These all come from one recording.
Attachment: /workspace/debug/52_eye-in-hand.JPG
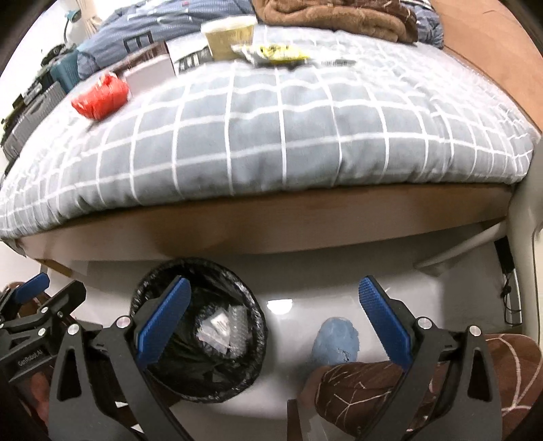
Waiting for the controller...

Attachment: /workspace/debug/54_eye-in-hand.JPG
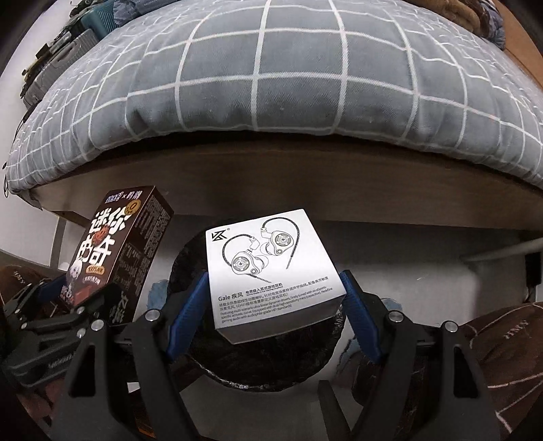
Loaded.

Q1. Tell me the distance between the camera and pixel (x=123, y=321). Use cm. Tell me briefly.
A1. The photo places pixel (x=123, y=321) at a depth of 12.7cm.

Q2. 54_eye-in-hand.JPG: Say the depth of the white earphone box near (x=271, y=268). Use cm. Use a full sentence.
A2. The distance from the camera to the white earphone box near (x=271, y=268) is 11.2cm.

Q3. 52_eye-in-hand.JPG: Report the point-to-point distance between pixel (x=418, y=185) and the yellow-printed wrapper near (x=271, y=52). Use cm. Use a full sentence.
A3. Going straight from pixel (x=418, y=185) to the yellow-printed wrapper near (x=271, y=52) covers 26.7cm.

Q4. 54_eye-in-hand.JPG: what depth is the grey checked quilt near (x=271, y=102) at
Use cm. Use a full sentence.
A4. Measured from the camera, the grey checked quilt near (x=271, y=102) is 10.5cm away.

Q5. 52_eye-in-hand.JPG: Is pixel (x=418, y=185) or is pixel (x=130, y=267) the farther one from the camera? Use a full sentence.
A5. As for pixel (x=418, y=185) and pixel (x=130, y=267), the farther away is pixel (x=130, y=267).

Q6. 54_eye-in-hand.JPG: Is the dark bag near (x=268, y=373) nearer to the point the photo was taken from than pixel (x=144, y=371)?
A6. no

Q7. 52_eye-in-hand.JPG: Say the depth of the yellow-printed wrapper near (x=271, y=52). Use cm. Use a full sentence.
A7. The distance from the camera to the yellow-printed wrapper near (x=271, y=52) comes out to 21.5cm.

